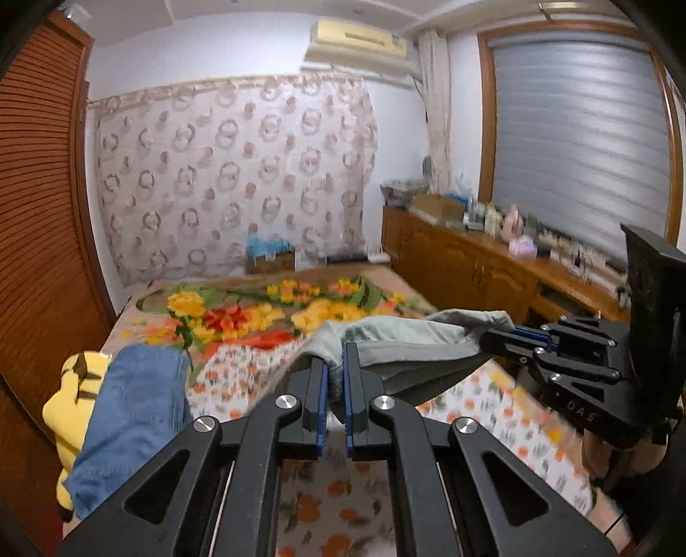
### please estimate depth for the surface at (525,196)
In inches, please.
54.3 in.

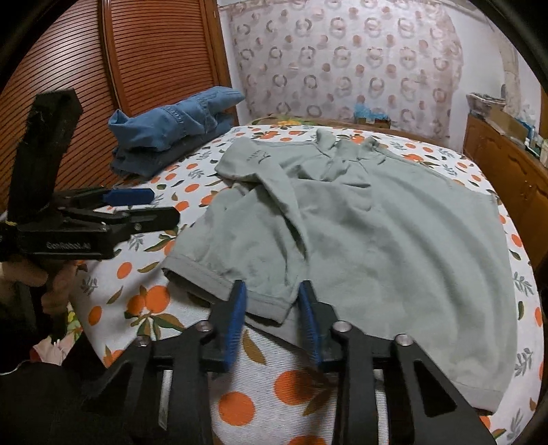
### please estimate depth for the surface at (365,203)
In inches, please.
6.5 in.

